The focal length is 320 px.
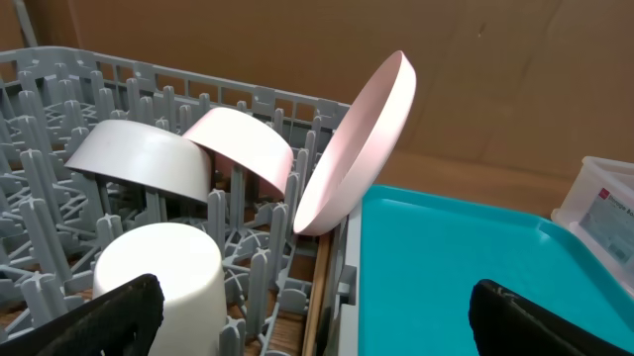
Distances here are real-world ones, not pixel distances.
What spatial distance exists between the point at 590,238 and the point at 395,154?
1.009 ft

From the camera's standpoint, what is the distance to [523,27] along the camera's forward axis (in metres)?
0.50

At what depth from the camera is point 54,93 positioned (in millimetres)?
477

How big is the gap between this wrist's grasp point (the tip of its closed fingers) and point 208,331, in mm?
92

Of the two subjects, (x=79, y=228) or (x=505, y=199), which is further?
(x=505, y=199)

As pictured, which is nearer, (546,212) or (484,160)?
(546,212)

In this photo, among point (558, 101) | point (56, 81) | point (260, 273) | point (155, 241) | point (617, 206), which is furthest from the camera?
point (558, 101)

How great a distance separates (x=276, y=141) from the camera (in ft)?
0.99

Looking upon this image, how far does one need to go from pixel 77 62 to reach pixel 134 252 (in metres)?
0.48

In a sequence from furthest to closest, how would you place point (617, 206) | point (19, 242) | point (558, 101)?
point (558, 101), point (617, 206), point (19, 242)

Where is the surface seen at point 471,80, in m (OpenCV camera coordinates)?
(0.262, -0.169, 0.549)

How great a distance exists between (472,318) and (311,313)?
6.67 inches

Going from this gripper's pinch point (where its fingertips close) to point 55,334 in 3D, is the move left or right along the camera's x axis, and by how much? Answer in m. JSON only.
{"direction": "left", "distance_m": 0.048}

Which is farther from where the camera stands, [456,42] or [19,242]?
[456,42]

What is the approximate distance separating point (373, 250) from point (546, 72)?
44.9cm

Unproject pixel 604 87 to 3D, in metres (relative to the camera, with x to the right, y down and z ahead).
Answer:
(0.488, -0.156, 0.543)

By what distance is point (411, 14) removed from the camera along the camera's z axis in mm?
505

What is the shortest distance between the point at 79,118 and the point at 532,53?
652 mm

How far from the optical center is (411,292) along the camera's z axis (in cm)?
31.5

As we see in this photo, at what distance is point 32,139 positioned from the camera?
12.05 inches

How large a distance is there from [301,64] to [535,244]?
447 mm

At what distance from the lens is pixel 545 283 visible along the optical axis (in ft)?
1.18

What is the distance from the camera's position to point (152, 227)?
170 mm

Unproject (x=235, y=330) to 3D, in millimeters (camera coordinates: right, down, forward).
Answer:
(-40, 73, 154)

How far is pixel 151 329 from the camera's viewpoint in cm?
8.9

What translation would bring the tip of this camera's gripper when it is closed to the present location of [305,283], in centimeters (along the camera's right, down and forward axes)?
(-1.0, 5.8, 18.7)

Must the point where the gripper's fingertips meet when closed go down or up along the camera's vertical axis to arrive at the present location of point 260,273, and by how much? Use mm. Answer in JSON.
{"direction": "down", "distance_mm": 26}
